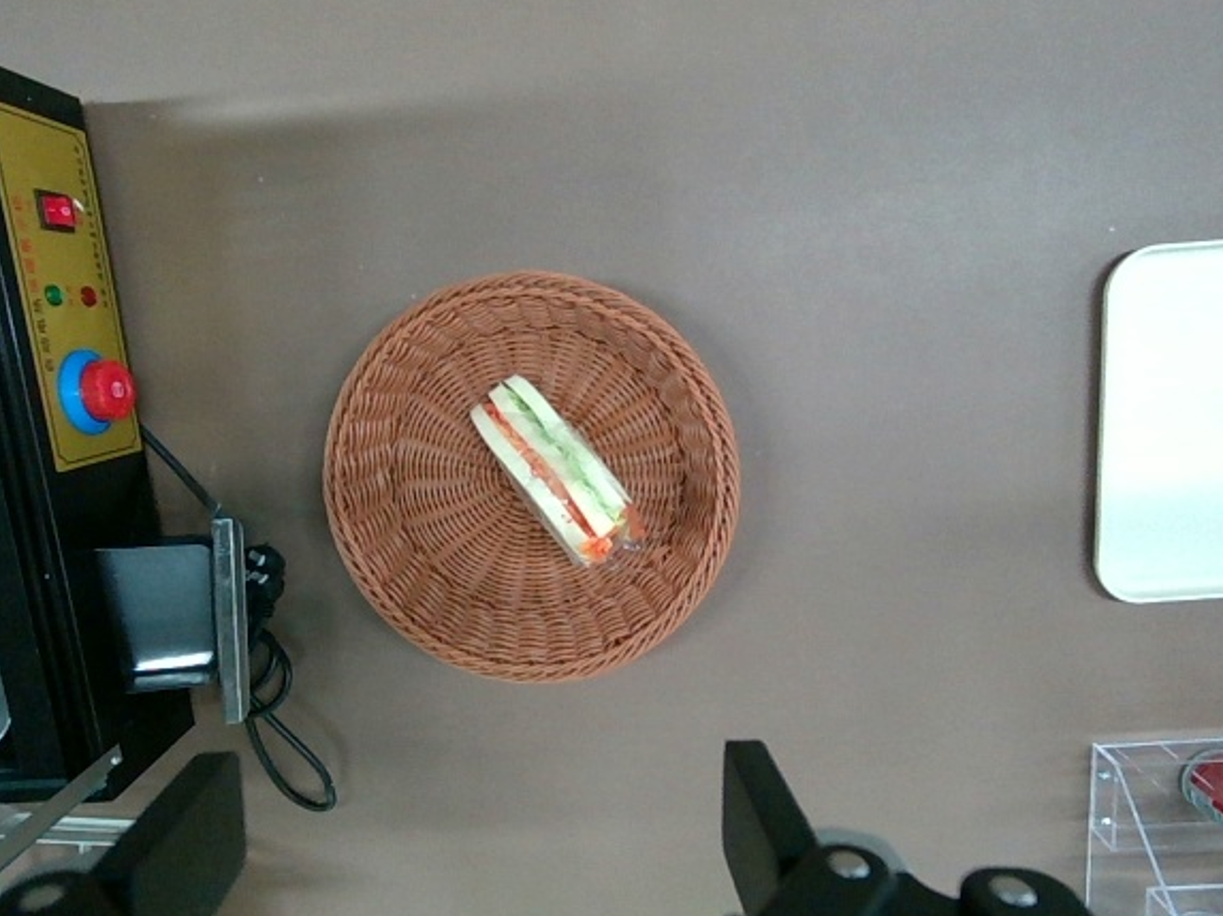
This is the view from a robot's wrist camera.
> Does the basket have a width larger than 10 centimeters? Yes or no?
Yes.
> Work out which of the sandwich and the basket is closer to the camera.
Should be the sandwich.
